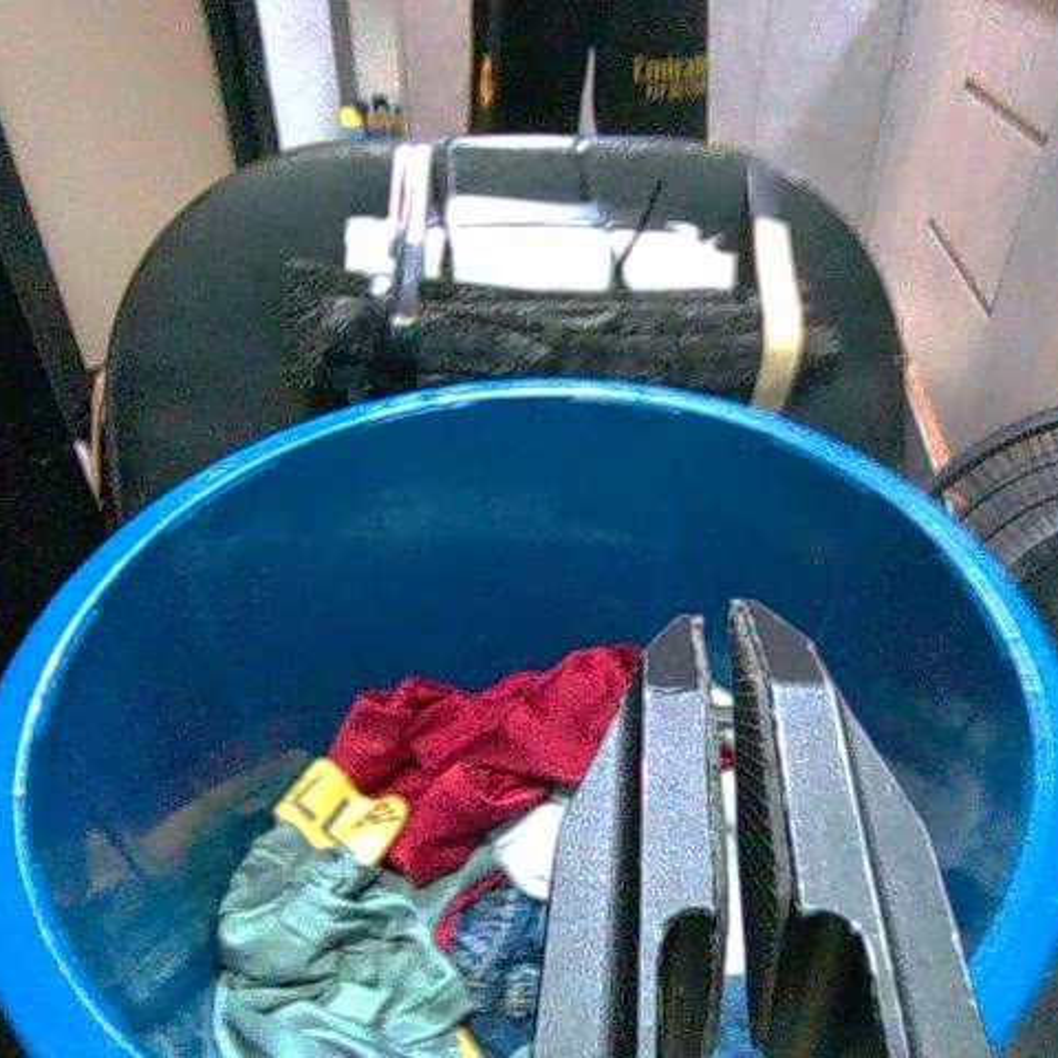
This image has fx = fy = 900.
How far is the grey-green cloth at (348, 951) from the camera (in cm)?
32.7
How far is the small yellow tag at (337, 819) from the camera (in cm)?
39.3
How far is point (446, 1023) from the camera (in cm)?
32.5
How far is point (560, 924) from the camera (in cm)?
7.2
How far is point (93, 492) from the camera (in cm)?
43.0
